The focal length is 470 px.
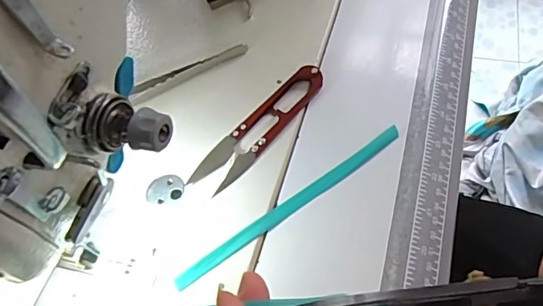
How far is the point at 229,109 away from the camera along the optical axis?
35.3 centimetres

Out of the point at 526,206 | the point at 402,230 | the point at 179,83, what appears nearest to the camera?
the point at 402,230

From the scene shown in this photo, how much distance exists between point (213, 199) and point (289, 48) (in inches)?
5.30

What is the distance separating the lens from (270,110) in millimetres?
344

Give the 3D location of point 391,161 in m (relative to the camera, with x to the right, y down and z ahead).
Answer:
(0.081, 0.006, 0.309)

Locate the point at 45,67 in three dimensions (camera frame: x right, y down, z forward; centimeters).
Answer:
(-7.7, -3.1, 18.1)

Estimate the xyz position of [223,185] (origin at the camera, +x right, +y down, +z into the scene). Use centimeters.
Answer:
(-2.9, 2.0, 32.4)

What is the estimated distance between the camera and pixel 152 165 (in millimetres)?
342

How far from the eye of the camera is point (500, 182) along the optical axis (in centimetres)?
96.6

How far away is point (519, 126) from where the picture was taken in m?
0.96

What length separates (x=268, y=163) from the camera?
0.33 metres

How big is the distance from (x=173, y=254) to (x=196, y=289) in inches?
1.08

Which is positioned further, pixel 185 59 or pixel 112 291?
pixel 185 59

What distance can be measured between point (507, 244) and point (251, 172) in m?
0.35

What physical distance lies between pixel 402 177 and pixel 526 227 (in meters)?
0.31

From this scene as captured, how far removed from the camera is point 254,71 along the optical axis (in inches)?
14.51

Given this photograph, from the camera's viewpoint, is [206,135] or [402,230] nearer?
[402,230]

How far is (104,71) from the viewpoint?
20.9 cm

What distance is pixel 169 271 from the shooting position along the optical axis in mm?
304

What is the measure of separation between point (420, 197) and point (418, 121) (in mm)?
56

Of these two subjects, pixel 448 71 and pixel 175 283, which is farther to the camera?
pixel 448 71

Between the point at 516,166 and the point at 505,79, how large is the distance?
1.057ft

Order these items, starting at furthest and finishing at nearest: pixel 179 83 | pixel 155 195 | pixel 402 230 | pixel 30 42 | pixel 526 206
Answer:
1. pixel 526 206
2. pixel 179 83
3. pixel 155 195
4. pixel 402 230
5. pixel 30 42
